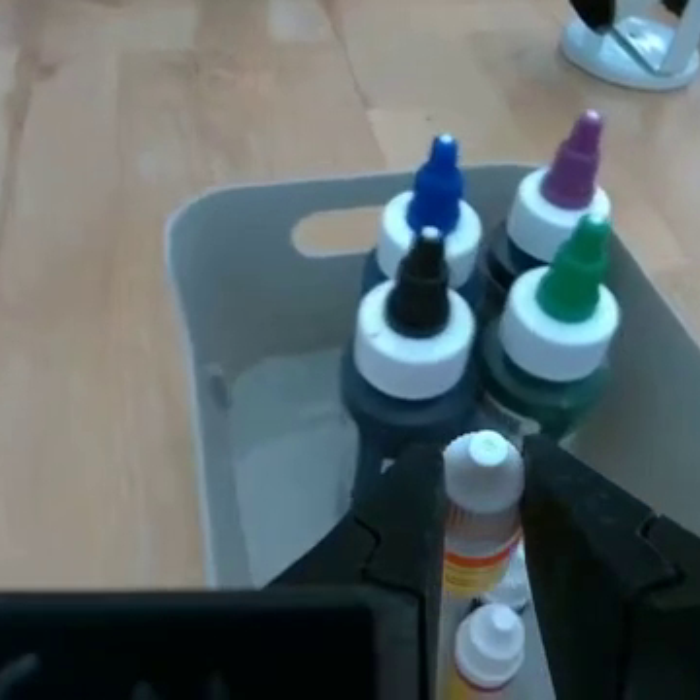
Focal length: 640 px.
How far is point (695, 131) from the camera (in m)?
0.415
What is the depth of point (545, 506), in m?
0.086
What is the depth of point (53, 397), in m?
0.235
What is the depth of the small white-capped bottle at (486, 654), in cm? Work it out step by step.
Physical size ≈ 1.7 cm
Endpoints: (455, 648), (521, 661)
Size in pixels = √((521 − 455)² + (661 − 648)²) = 67 px
Depth = focal length × physical size / size in pixels = 640 × 1.7 / 67 = 16.2 cm
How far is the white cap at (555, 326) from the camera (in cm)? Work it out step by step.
Physical size ≈ 2.7 cm
Endpoints: (505, 309), (610, 345)
Size in pixels = √((610 − 505)² + (345 − 309)²) = 111 px
Depth = focal length × physical size / size in pixels = 640 × 2.7 / 111 = 15.6 cm
